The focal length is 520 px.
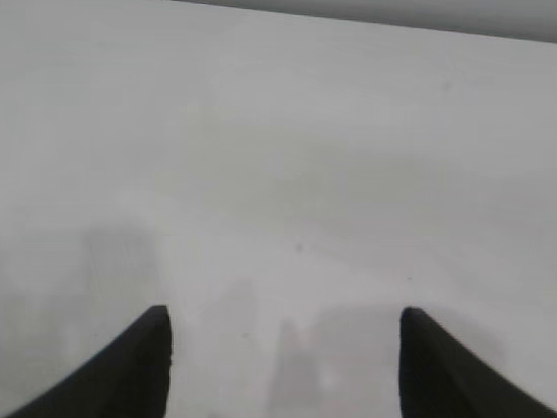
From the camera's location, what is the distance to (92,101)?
33.1 cm

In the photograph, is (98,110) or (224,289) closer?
(224,289)

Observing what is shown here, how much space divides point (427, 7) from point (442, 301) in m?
0.188

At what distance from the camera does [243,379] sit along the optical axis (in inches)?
9.73

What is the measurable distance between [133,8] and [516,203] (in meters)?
0.271

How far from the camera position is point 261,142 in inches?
11.55

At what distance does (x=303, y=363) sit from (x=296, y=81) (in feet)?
0.523

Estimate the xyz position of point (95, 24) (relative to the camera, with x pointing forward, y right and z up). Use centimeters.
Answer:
(35.6, -12.4, 12.5)

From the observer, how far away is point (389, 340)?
0.239 meters

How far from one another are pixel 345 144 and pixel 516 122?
0.087 m

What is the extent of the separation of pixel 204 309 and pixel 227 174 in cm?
7.5

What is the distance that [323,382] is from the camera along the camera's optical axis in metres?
0.239

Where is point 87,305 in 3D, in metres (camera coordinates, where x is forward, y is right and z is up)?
(0.279, -0.101, -0.051)

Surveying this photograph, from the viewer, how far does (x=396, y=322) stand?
24.2cm

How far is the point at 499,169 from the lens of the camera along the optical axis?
0.848 ft

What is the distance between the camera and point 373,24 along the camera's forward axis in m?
0.308

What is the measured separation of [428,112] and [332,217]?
0.078m

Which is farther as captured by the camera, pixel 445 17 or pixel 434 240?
pixel 445 17

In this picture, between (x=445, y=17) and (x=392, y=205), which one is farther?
(x=445, y=17)

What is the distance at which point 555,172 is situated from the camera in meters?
0.252

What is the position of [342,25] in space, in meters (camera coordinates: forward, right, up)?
(0.312, 0.038, 0.110)
